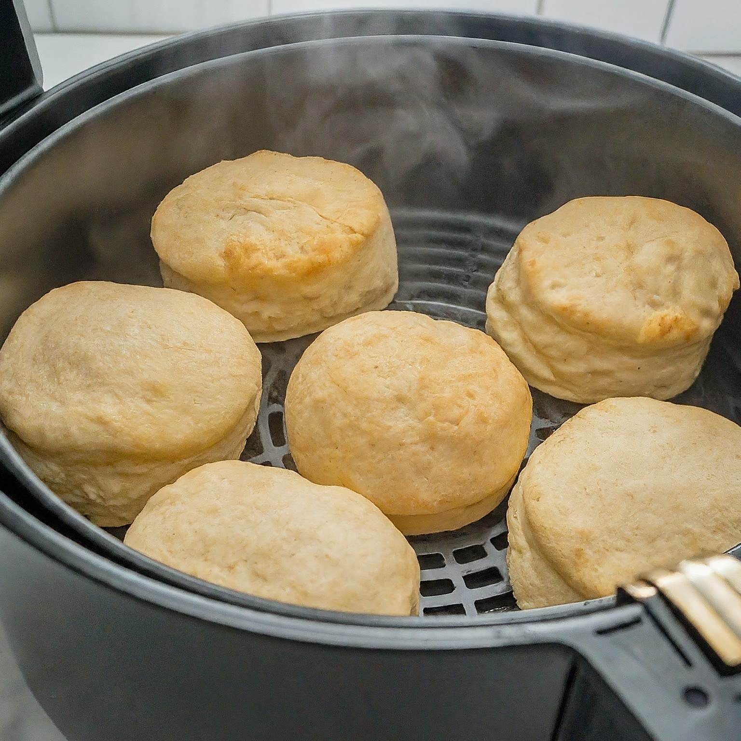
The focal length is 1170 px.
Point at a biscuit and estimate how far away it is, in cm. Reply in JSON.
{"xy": [279, 539], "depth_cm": 27.8}
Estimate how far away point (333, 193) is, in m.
0.368
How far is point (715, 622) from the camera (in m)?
0.225
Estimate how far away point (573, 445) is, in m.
0.315
